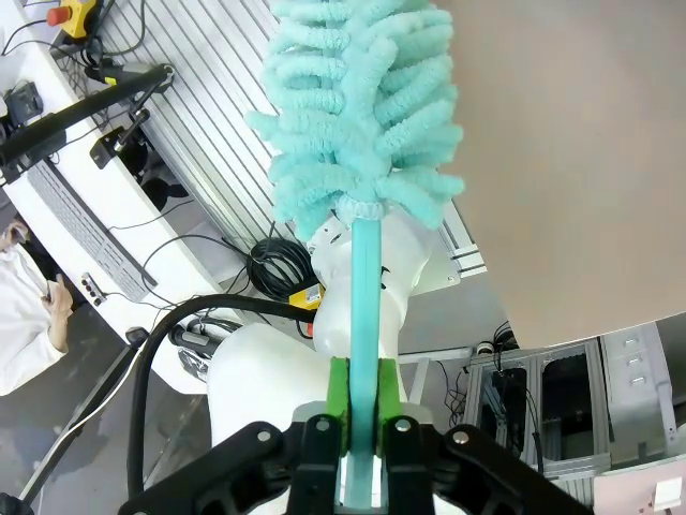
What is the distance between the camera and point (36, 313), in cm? Depth: 105.2 cm.
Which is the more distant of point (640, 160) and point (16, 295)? It would be point (16, 295).
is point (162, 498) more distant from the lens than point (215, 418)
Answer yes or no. No
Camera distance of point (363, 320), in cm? It's about 11.9 cm away.
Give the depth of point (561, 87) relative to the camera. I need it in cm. It's roughly 29.8 cm from the lens.
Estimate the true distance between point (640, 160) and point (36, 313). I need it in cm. Roughly 159.2 cm.
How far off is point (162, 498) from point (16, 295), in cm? About 141.8 cm apart.
